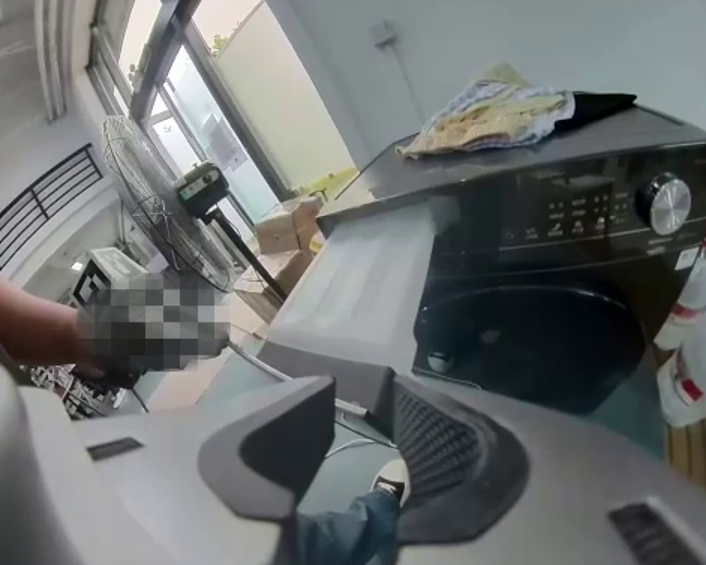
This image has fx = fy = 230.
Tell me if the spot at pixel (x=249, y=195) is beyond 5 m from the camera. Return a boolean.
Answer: false
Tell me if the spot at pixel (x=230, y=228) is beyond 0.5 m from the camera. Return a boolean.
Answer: true
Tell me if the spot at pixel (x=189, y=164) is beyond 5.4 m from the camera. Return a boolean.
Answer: false
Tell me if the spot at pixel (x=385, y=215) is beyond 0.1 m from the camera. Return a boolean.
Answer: true
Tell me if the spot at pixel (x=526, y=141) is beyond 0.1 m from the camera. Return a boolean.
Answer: true
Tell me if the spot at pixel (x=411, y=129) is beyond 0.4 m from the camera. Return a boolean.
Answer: true
